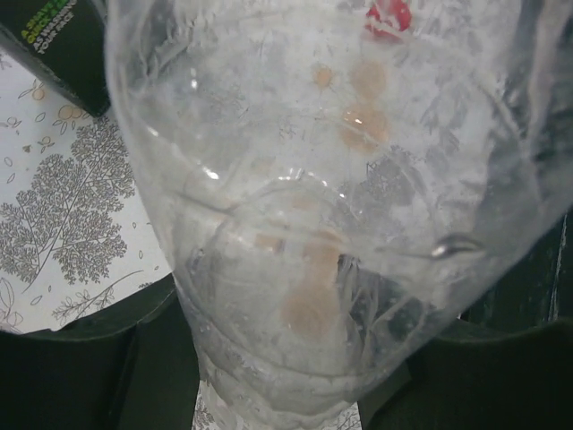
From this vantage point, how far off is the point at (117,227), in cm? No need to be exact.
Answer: 25cm
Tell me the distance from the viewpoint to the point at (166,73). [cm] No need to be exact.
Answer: 26cm
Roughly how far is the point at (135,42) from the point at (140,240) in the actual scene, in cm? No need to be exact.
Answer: 15cm
